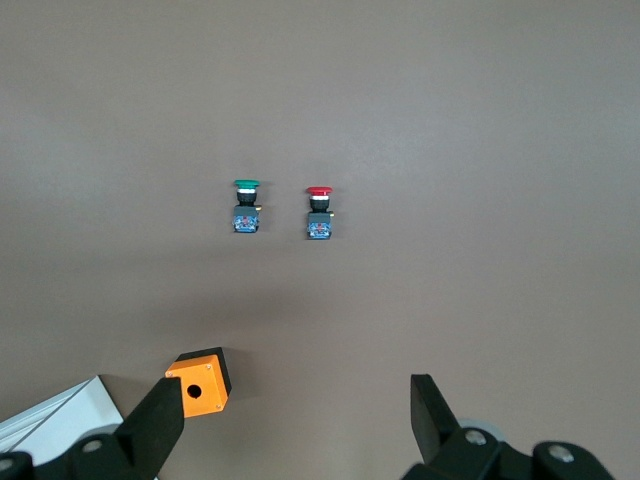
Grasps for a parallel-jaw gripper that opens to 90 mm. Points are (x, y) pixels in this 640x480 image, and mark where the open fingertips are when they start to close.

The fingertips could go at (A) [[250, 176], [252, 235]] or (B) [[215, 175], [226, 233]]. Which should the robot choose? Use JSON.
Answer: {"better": "A", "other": "misses"}

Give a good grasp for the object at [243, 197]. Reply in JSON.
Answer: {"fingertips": [[230, 205], [267, 206]]}

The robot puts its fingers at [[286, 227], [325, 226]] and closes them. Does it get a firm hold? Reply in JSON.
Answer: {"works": false, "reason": "finger_hits_object"}

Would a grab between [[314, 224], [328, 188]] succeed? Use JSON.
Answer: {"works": false, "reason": "finger_hits_object"}

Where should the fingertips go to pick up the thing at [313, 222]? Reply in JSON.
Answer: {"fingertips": [[303, 211], [339, 213]]}

